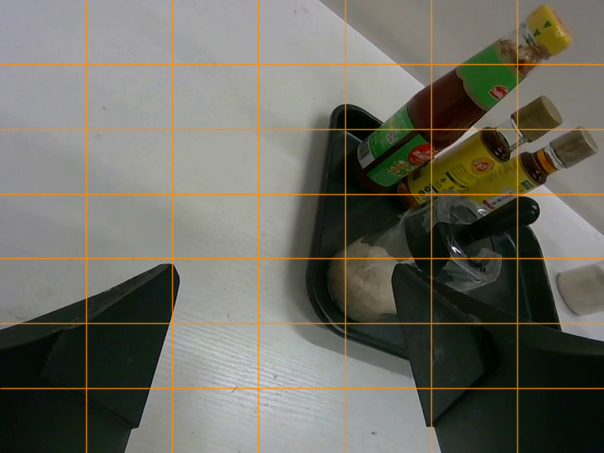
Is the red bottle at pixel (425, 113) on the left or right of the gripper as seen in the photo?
Right.
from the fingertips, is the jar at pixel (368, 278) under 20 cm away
Yes.
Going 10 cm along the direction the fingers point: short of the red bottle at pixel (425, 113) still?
Yes.
